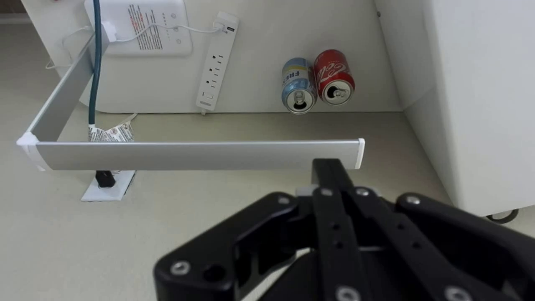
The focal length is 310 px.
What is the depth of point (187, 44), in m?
0.61
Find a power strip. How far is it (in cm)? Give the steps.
Position in the image: (220, 48)
Endpoints: (205, 58), (227, 64)
Span in the image = √((227 − 205)² + (64 − 58)²) = 23 px
Physical span ≈ 4.3 cm
Depth = focal length × physical span ÷ span in the image = 310 × 4.3 ÷ 23 = 58.0 cm
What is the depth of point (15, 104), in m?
0.78
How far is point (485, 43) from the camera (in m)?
0.28
